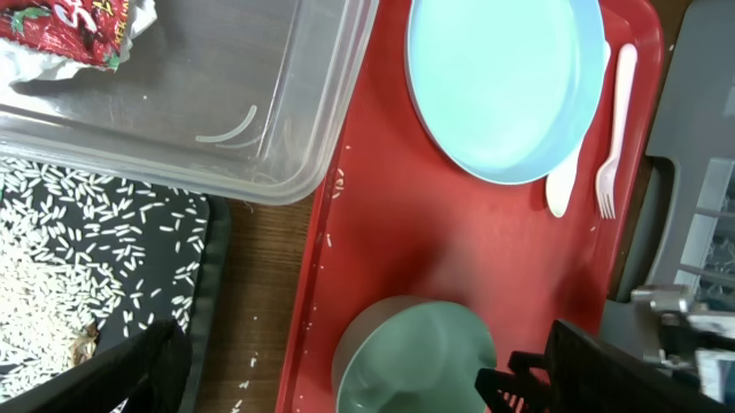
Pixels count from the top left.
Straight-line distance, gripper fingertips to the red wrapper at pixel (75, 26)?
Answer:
0.178 m
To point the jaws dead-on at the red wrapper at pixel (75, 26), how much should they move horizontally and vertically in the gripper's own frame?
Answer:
0.124 m left; 0.072 m up
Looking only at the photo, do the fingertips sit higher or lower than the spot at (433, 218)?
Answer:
lower
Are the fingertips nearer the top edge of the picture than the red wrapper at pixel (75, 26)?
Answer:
no
